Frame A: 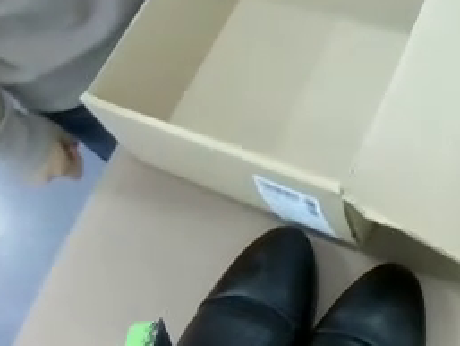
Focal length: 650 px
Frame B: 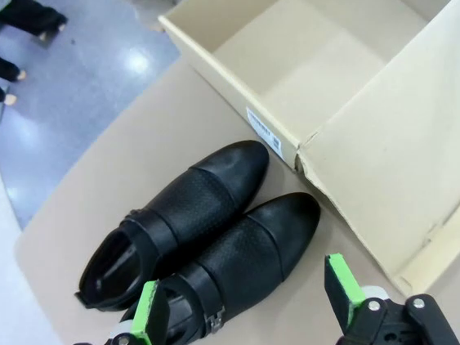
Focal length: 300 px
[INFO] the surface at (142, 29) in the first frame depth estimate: 20.1 in
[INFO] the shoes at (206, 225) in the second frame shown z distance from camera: 12.0 in
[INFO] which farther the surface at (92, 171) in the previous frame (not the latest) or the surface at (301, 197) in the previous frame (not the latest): the surface at (92, 171) in the previous frame (not the latest)
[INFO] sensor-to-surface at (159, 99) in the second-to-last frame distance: 22.3 in
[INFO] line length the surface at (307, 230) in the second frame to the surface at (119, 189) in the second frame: 10.3 in
